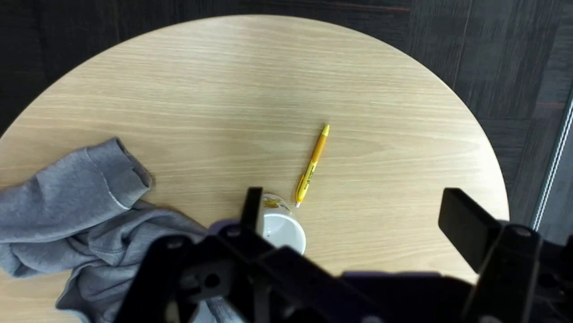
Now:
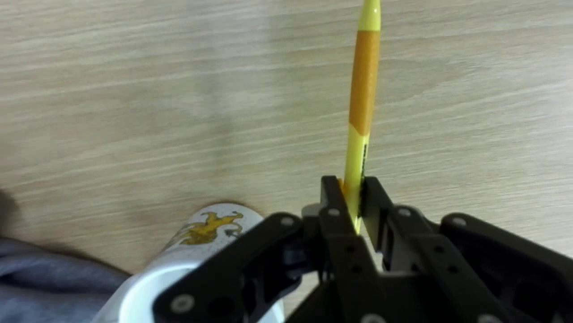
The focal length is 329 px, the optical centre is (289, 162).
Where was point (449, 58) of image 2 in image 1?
[379, 141]
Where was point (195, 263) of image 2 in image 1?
[274, 214]
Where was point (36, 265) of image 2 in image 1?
[164, 215]
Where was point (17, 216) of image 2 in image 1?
[153, 188]
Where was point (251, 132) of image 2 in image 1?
[290, 161]
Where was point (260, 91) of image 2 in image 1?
[298, 143]
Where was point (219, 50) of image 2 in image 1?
[285, 123]
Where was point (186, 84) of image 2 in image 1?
[266, 135]
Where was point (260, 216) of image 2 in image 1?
[284, 202]
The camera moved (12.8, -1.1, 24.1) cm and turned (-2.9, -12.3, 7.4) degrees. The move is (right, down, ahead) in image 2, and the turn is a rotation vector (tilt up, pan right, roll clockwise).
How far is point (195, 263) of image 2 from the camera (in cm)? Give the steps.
In image 1: (274, 214)
Lens distortion: small
Without the rotation = (274, 214) rotated by (2.9, 12.3, -7.4) degrees = (351, 195)
Disparity in x = 351 − 195 = 156 px
Pixels from centre = 351 − 289 = 62 px
Depth = (focal length × move right − pixels from centre × move ahead) ÷ disparity = (329 × 12.8 − 62 × 24.1) ÷ 156 = (4211.2 − 1494.2) ÷ 156 = 2717 ÷ 156 = 17.4 cm
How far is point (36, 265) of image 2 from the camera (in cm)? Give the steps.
In image 1: (164, 215)
Lens distortion: small
Without the rotation = (164, 215) rotated by (2.9, 12.3, -7.4) degrees = (246, 206)
Disparity in x = 246 − 36 = 210 px
Pixels from centre = 246 − 289 = -43 px
Depth = (focal length × move right − pixels from centre × move ahead) ÷ disparity = (329 × 12.8 − (-43) × 24.1) ÷ 210 = (4211.2 − (-1036.3)) ÷ 210 = 5247.5 ÷ 210 = 25.0 cm
